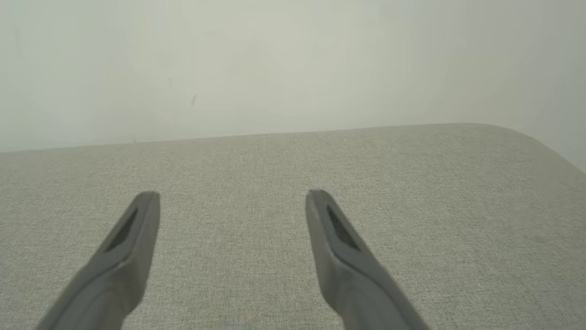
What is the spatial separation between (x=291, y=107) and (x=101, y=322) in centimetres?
54.6

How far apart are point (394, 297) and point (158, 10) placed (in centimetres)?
54.1

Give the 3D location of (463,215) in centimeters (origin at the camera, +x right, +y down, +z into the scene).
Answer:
(13.6, 4.1, 31.7)

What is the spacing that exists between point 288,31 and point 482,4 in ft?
0.888

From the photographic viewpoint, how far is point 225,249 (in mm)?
274

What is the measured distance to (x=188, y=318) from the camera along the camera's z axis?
226 millimetres

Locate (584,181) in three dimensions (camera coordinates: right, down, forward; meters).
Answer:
(0.276, 0.016, 0.382)

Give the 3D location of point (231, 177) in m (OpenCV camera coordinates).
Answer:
(-0.060, 0.013, 0.358)

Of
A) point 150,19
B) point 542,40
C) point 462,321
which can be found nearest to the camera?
point 462,321

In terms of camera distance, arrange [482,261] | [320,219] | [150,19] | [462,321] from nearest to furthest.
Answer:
[320,219] < [462,321] < [482,261] < [150,19]

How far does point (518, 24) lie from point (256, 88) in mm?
383

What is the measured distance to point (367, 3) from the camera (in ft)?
1.738

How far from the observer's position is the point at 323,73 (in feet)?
1.880

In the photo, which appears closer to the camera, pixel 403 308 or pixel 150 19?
pixel 403 308

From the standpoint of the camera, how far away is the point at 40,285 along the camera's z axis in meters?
0.239

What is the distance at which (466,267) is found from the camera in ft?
0.886

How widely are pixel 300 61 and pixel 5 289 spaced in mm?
460

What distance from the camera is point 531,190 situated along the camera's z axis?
355mm

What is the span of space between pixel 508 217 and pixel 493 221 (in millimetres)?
16

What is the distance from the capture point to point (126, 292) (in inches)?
2.97

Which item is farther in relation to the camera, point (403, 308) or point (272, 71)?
point (272, 71)

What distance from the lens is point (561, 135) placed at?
0.648 m

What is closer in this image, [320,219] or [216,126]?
[320,219]
